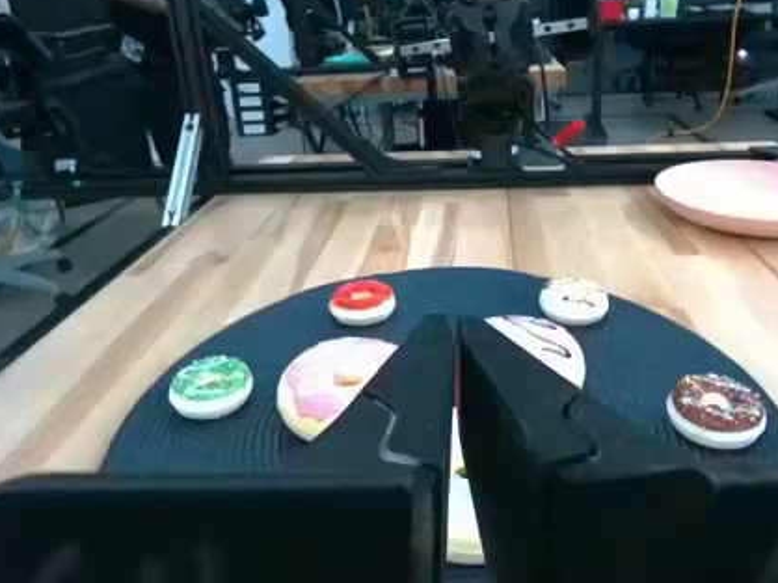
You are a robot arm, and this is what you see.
From fingertips to the brown donut at (719, 405), what's the distance? 27.6 cm
